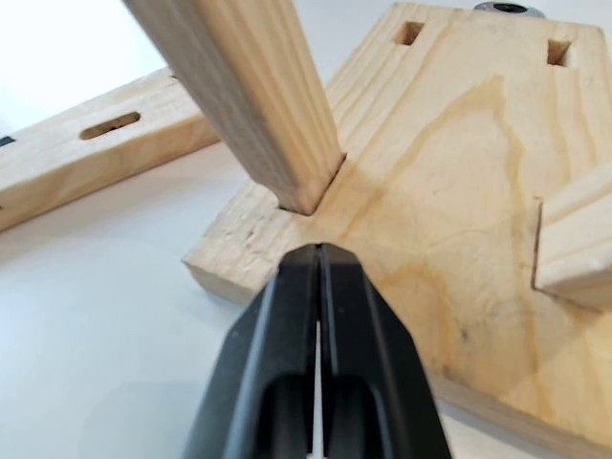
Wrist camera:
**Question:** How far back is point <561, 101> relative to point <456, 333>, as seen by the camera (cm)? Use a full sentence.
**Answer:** The depth of point <561, 101> minus the depth of point <456, 333> comes out to 5 centimetres.

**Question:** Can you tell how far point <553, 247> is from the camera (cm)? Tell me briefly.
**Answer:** Along the camera's viewing axis, point <553, 247> is 9 centimetres out.

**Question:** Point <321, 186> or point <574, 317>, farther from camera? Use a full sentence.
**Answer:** Of point <321, 186> and point <574, 317>, the camera is farther from point <321, 186>.

